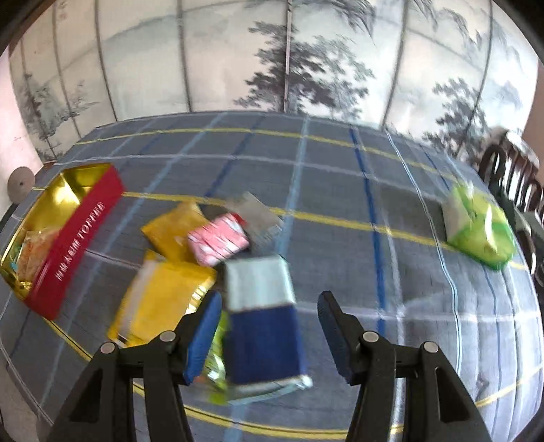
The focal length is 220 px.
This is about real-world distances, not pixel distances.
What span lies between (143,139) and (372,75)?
0.914 m

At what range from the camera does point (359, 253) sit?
212 mm

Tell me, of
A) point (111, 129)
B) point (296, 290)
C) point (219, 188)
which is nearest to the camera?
point (296, 290)

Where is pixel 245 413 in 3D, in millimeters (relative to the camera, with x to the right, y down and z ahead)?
(-19, 138, 109)

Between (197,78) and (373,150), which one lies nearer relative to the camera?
(373,150)

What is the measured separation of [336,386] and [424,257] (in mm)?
180

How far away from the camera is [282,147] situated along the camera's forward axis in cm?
35.8

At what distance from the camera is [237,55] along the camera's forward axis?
72.1 cm

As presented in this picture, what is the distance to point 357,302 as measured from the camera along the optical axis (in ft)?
0.573

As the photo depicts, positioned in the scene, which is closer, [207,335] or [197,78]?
[207,335]

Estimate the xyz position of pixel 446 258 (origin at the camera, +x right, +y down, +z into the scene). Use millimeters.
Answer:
(226, 43, 208)

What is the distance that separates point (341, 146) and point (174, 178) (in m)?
0.297

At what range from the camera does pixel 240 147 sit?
354mm

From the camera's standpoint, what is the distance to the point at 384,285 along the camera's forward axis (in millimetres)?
186

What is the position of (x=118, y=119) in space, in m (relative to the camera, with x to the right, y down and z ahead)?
(-0.893, -0.620, 0.931)

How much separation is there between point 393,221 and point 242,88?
2.925ft

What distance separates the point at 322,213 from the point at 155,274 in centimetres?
19.0

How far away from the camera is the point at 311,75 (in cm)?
75.0

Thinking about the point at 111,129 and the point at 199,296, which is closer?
the point at 199,296

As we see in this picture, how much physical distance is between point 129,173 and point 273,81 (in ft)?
2.464

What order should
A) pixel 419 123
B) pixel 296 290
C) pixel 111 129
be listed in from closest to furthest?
1. pixel 296 290
2. pixel 111 129
3. pixel 419 123

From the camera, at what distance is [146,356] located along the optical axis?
0.055 m

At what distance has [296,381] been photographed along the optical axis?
11.7 centimetres
